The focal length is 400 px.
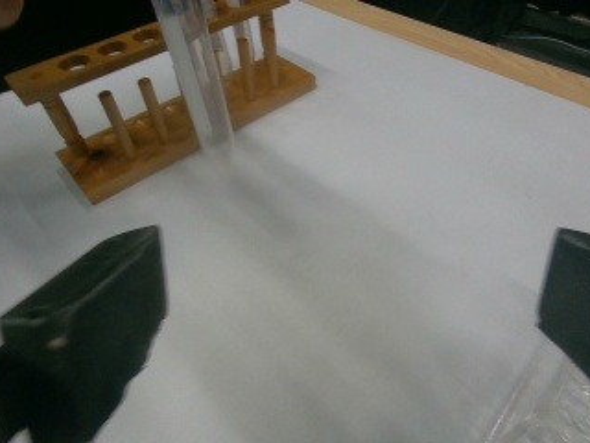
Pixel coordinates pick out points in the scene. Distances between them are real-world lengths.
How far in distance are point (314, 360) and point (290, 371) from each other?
0.015 metres

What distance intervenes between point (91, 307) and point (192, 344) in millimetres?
188

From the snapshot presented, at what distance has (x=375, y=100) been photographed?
15.49 inches

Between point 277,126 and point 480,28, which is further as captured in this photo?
point 480,28

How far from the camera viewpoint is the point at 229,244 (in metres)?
0.287

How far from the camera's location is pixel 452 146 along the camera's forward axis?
342 mm

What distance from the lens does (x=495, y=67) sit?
0.459 meters

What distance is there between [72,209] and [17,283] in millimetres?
69

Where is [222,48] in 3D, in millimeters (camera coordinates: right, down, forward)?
(-65, -154, 360)

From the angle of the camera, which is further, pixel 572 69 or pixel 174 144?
pixel 572 69

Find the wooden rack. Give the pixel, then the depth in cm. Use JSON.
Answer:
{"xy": [170, 120], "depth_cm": 36.3}

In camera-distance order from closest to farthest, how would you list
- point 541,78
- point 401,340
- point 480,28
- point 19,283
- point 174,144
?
point 401,340, point 19,283, point 174,144, point 541,78, point 480,28

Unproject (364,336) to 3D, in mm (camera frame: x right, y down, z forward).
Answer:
(41, 68, 235)

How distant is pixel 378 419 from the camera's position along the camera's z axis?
0.671 feet

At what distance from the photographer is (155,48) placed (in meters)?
0.316

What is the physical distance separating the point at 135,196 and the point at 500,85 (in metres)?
0.364

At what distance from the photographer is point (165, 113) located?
0.371 m

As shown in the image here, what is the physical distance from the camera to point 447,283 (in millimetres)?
255
